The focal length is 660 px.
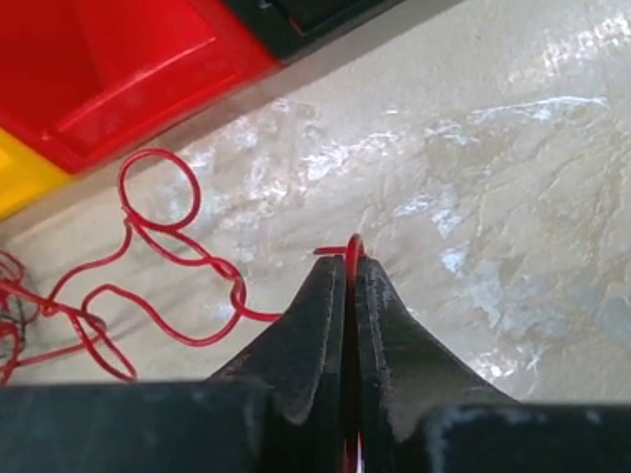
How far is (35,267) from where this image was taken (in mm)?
375

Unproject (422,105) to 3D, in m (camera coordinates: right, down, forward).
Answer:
(0.043, -0.053, 0.261)

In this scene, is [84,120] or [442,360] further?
[84,120]

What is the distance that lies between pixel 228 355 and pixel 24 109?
0.472 ft

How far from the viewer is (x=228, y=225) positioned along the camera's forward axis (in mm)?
312

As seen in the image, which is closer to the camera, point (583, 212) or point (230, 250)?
point (583, 212)

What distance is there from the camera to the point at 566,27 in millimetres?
231

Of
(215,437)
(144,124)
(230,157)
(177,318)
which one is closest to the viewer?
(215,437)

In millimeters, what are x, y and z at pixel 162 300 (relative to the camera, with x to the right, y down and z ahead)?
(-76, 32, 336)

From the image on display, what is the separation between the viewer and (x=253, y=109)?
0.298m

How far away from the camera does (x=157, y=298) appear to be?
337 mm

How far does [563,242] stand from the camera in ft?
0.794

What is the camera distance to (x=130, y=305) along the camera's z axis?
1.135 feet

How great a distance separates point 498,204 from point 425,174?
3.2 centimetres

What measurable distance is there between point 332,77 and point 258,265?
0.092 metres

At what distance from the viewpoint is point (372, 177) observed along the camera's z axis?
10.82 inches

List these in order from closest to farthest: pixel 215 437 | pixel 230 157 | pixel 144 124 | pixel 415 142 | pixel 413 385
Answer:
pixel 215 437 < pixel 413 385 < pixel 415 142 < pixel 144 124 < pixel 230 157

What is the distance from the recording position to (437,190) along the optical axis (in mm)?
262

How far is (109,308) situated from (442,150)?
19.8 centimetres

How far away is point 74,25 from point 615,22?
253mm

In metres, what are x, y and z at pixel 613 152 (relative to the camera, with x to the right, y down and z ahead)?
(0.108, -0.031, 0.229)

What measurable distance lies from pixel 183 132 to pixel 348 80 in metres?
0.089
